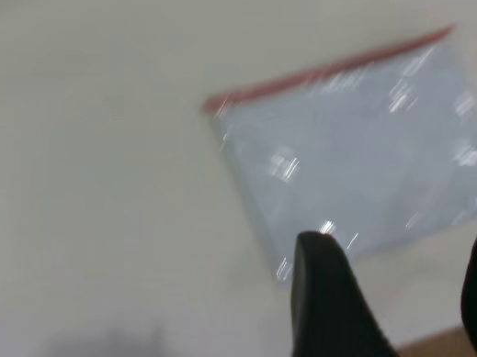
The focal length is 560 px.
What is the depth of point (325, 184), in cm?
55.3
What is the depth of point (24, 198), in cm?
52.6
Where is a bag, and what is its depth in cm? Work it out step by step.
Pixel: (347, 155)
Endpoints: (327, 64), (385, 246)
Apparent span = √((385 − 327)² + (246 − 64)²) = 191 px
Actual span ≈ 19.5 cm
Depth = focal length × actual span / apparent span = 560 × 19.5 / 191 = 57.2 cm
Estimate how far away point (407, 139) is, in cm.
58.0
